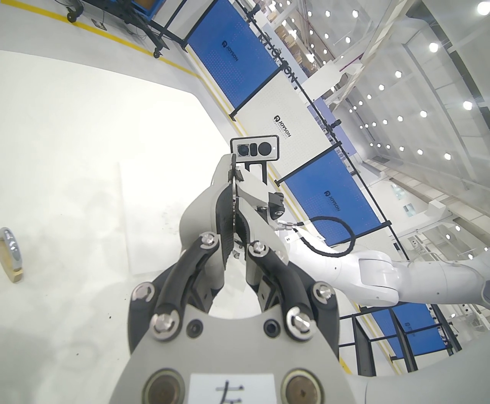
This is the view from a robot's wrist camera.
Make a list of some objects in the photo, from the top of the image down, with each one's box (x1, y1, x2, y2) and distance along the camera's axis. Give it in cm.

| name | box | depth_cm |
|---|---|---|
| blue partition panel | [188, 0, 278, 108] | 291.8 |
| white partition panel | [153, 0, 213, 39] | 263.8 |
| white partition panel | [236, 74, 331, 176] | 296.4 |
| blue partition panel | [286, 151, 380, 246] | 309.4 |
| blue partition panel | [372, 303, 446, 358] | 333.8 |

